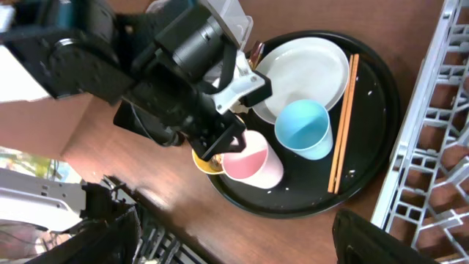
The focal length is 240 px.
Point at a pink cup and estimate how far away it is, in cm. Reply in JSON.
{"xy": [253, 166], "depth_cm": 36.4}
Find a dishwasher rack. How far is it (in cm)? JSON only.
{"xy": [418, 158], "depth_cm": 31.1}
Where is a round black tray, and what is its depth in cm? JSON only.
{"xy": [298, 198], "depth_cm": 38.0}
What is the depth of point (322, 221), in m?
0.351
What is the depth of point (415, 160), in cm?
31.3
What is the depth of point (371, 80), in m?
0.389
